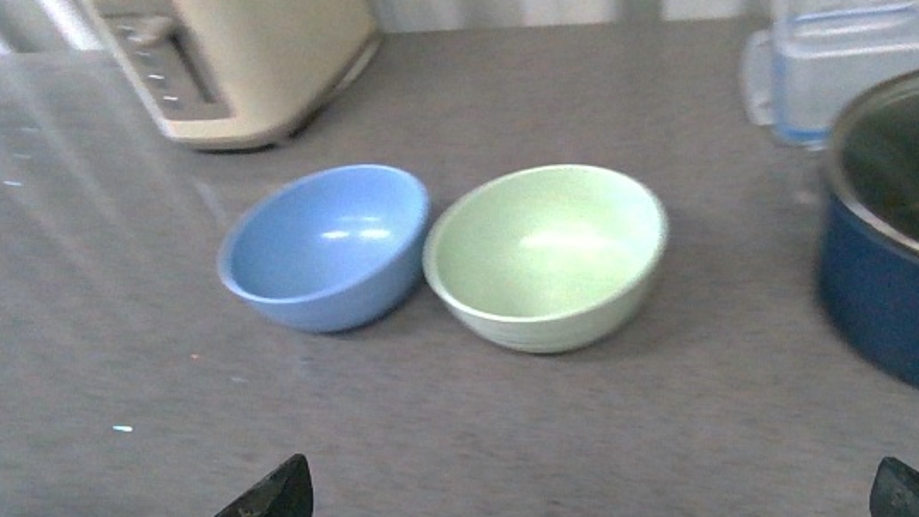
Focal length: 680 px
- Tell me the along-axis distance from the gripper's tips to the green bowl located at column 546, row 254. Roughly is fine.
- 0.31 meters
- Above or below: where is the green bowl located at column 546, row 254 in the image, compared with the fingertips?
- above
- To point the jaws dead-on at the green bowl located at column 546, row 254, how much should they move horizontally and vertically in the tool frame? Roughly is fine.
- right by 0.01 meters, then down by 0.11 meters
